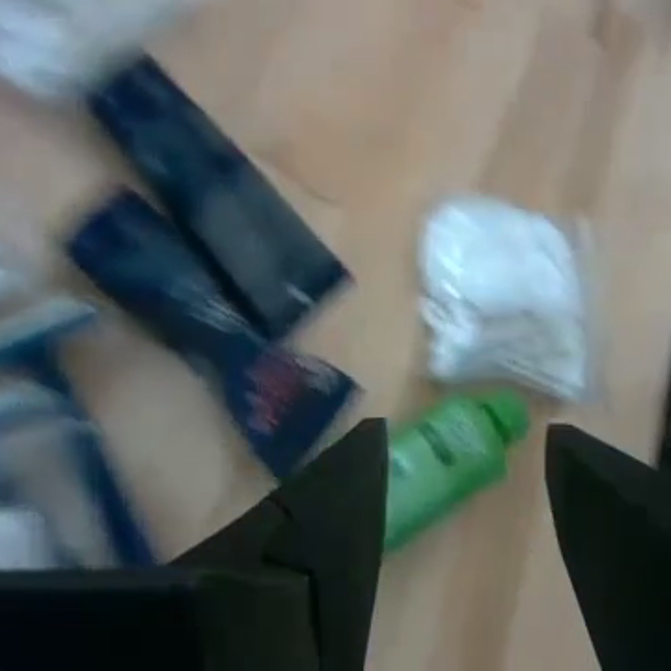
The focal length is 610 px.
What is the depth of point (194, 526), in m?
0.187
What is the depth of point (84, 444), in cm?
16.5
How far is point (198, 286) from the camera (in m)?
0.180
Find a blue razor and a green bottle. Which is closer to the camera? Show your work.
Blue razor: pixel (92, 463), depth: about 16.4 cm
Green bottle: pixel (446, 466), depth: about 21.2 cm
Compare the depths: 16.4 < 21.2
Closer to the camera: blue razor
